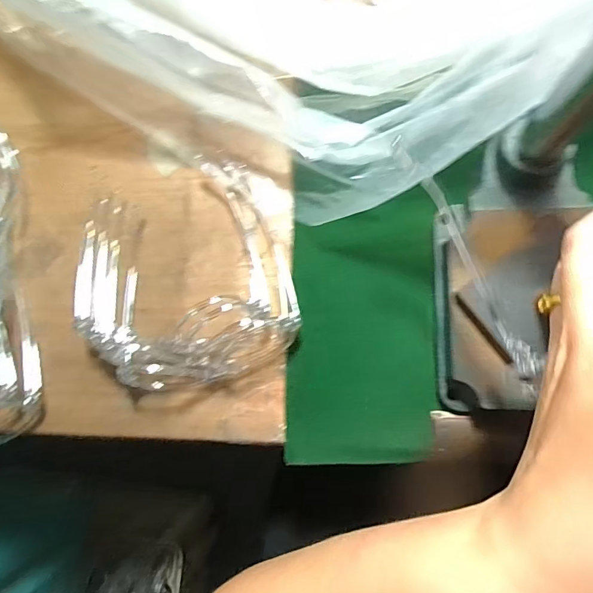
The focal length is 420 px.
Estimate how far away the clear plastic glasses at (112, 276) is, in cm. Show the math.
Edges: (79, 334), (280, 246)
Actual span ≈ 16.4 cm
Span in pixels = √((280 - 79)² + (334 - 246)²) = 219 px
Depth = focal length × actual span / span in pixels = 420 × 16.4 / 219 = 31.5 cm
